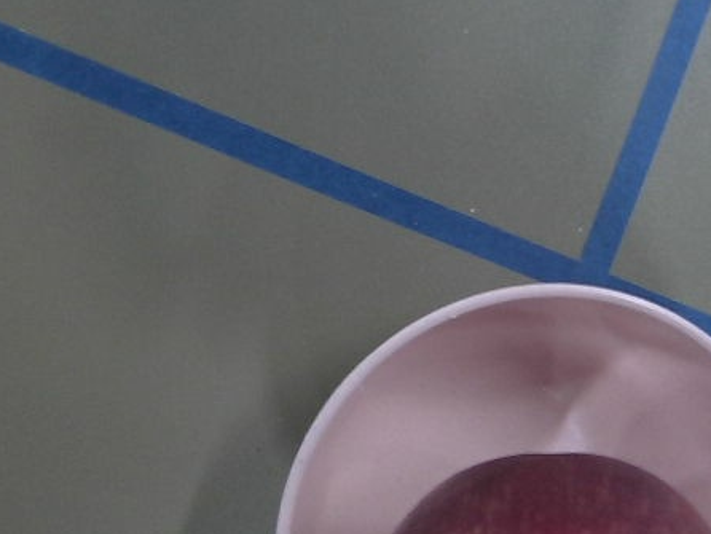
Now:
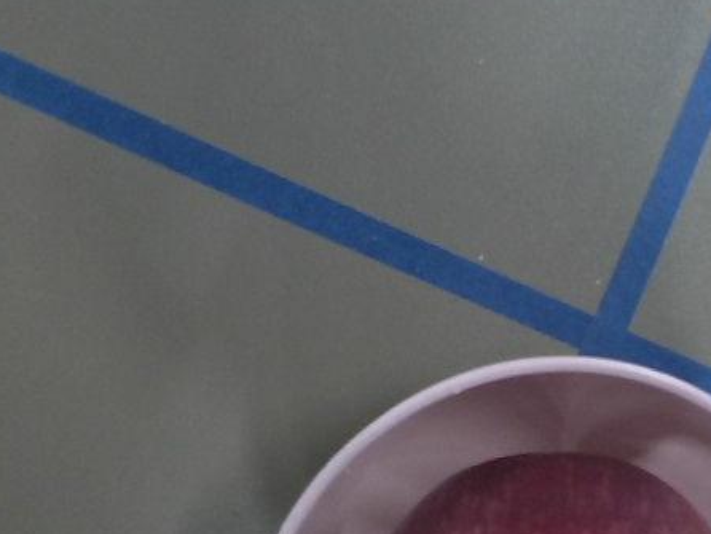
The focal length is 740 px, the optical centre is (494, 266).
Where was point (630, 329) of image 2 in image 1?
[611, 271]
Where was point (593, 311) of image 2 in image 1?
[577, 256]
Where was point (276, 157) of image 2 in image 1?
[283, 123]
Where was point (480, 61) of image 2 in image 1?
[466, 30]
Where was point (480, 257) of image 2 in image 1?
[472, 210]
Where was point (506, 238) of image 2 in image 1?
[495, 192]
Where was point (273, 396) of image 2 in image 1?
[287, 342]
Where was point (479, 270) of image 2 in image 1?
[471, 222]
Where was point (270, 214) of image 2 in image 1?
[279, 176]
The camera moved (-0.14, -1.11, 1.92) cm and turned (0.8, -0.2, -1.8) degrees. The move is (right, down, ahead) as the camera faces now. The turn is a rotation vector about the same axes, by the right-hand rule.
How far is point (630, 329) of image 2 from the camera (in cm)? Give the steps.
In image 1: (611, 271)
Lens distortion: small
Without the rotation = (611, 271) rotated by (-0.8, 0.2, 1.8) degrees = (613, 285)
Shift in y = 285 − 329 = -44 px
Pixels from centre = 285 − 266 = 19 px
Depth = (focal length × move down − pixels from centre × move ahead) / shift = (740 × (-1.11) − 19 × 1.92) / (-44) = (-821.4 − 36.48) / (-44) = -857.88 / (-44) = 19.5 cm
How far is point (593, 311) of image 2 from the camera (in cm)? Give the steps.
In image 1: (577, 256)
Lens distortion: small
Without the rotation = (577, 256) rotated by (-0.8, 0.2, 1.8) degrees = (580, 269)
Shift in y = 269 − 311 = -42 px
Pixels from centre = 269 − 266 = 3 px
Depth = (focal length × move down − pixels from centre × move ahead) / shift = (740 × (-1.11) − 3 × 1.92) / (-42) = (-821.4 − 5.76) / (-42) = -827.16 / (-42) = 19.7 cm
